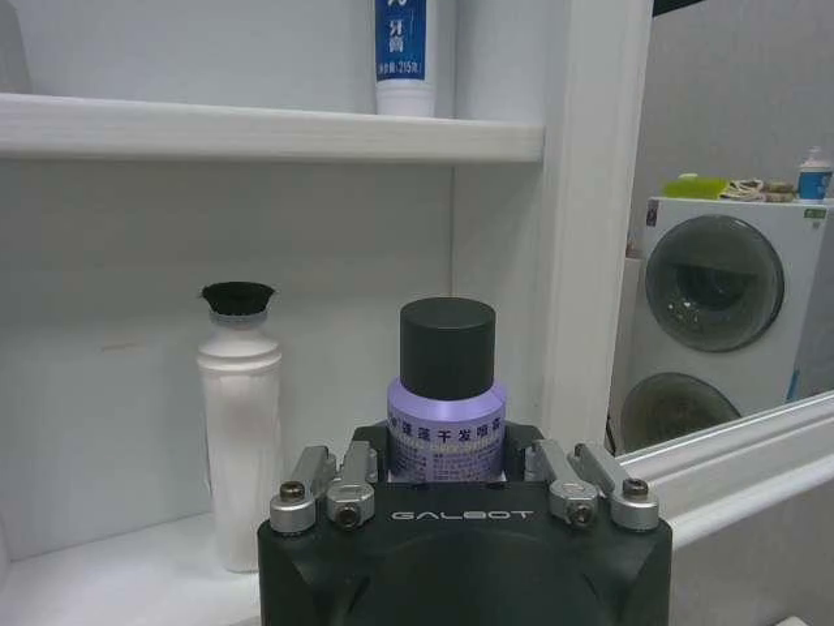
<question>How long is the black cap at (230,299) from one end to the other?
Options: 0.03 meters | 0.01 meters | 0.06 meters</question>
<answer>0.03 meters</answer>
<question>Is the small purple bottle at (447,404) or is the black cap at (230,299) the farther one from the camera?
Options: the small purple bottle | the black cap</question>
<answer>the black cap</answer>
